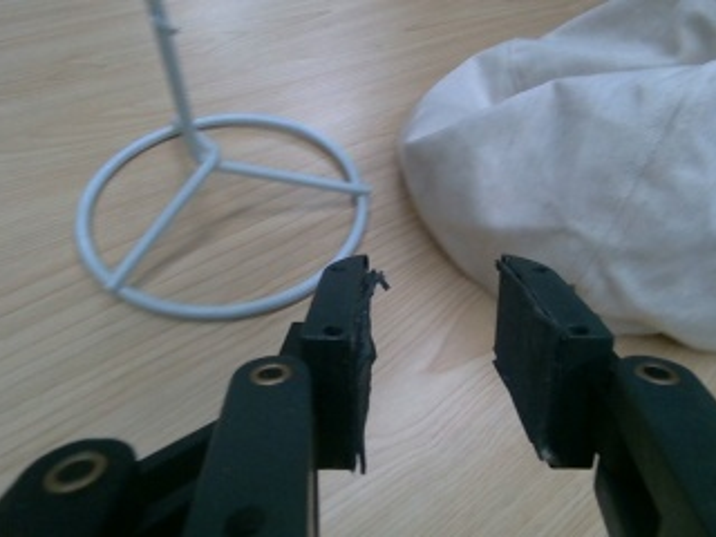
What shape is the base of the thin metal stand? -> A round ring
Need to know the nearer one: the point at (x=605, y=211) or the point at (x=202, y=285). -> The point at (x=605, y=211).
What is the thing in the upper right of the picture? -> Off-white cloth item
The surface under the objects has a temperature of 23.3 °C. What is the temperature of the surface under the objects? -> 23.3 °C
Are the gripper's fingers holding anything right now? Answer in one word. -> No
